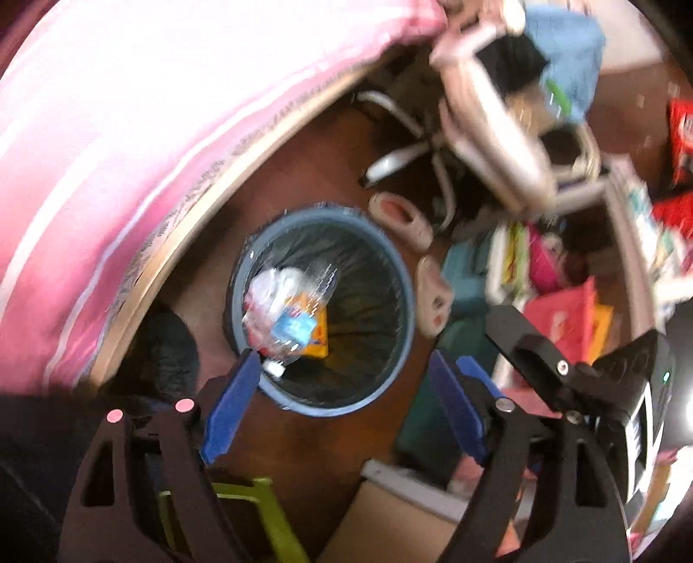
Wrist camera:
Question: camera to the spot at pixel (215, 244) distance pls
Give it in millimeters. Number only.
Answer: 535

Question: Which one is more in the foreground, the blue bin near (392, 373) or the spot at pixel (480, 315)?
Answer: blue bin near (392, 373)

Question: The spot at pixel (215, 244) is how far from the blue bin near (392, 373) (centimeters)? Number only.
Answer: 44.5

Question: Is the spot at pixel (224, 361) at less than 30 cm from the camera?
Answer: no

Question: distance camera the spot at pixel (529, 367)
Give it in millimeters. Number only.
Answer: 89

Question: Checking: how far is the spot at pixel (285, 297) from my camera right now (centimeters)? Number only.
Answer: 48.2

